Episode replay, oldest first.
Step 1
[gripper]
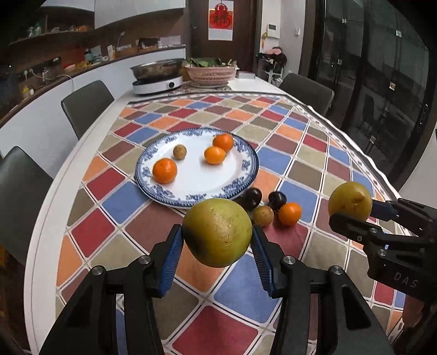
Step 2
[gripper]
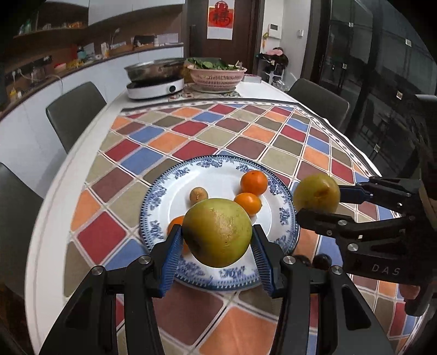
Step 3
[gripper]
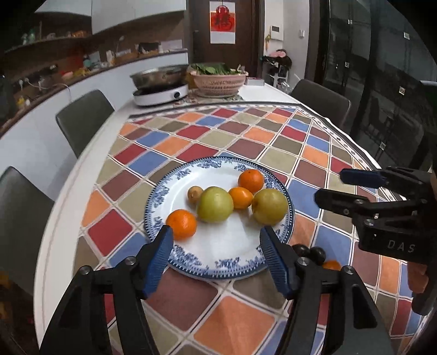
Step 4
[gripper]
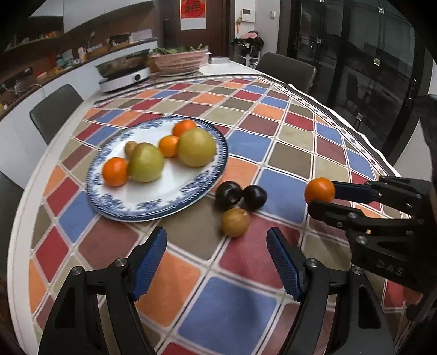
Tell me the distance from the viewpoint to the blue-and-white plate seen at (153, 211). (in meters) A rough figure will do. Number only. 0.17
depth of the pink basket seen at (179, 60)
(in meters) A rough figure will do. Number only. 0.50
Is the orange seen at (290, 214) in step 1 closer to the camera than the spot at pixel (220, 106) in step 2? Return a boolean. True
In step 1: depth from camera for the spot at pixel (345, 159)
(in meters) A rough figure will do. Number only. 0.34
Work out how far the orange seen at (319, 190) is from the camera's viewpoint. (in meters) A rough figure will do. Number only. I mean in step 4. 0.13
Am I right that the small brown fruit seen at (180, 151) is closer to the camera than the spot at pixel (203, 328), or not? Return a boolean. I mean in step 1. False
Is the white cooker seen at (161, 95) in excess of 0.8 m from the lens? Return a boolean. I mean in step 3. False
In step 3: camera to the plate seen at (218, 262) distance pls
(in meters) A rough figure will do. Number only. 0.18
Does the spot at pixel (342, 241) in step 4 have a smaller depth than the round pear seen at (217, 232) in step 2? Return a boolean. False
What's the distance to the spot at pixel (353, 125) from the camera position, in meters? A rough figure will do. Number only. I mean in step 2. 1.01
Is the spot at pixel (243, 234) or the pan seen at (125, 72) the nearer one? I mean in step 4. spot at pixel (243, 234)
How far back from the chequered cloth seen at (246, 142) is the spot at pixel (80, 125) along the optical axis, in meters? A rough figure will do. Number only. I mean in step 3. 0.15
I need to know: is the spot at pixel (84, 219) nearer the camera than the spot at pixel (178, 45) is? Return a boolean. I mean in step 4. True
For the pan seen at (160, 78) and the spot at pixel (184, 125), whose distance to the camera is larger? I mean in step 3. pan seen at (160, 78)
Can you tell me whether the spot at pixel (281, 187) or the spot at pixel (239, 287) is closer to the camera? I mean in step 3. spot at pixel (239, 287)
